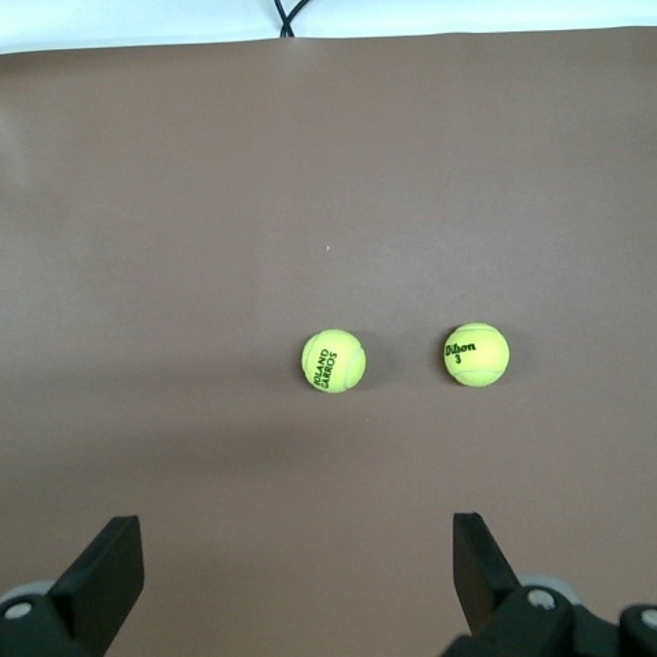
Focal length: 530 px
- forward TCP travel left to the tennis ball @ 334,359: 0.38 m
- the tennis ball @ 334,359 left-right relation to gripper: Right
